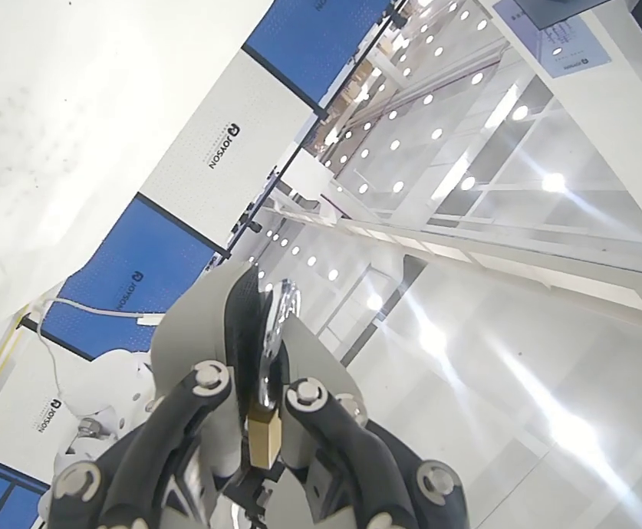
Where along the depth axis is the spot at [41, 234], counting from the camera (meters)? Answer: Roughly 0.307 meters
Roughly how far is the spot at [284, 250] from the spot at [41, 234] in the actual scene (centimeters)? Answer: Roughly 1010.9 centimeters
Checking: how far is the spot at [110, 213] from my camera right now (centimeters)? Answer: Roughly 53.7 centimeters
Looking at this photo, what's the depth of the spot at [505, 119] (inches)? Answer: Roughly 294.2 inches
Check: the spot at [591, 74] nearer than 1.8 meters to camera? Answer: No
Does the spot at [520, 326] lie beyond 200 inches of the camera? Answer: Yes
